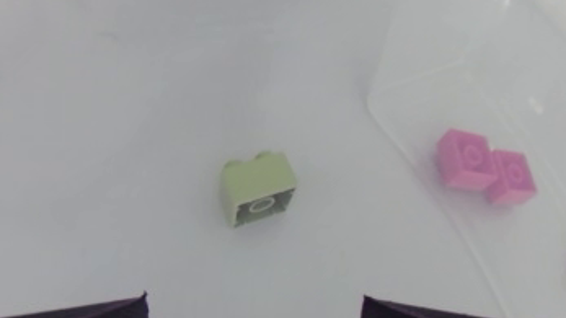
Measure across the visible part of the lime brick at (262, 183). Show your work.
Real size ≈ 3.4 cm
Edges: (223, 197), (294, 173)
Size in pixels = sqrt((294 - 223)^2 + (197 - 173)^2) = 75 px
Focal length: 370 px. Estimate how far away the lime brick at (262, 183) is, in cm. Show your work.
Distance from the camera = focal length * real size / size in pixels = 370 * 3.4 / 75 = 16.8 cm
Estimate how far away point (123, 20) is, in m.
0.244
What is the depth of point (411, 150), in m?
0.222
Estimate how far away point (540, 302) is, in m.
0.194
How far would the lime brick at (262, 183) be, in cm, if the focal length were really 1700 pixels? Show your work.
Distance from the camera = focal length * real size / size in pixels = 1700 * 3.4 / 75 = 77.1 cm
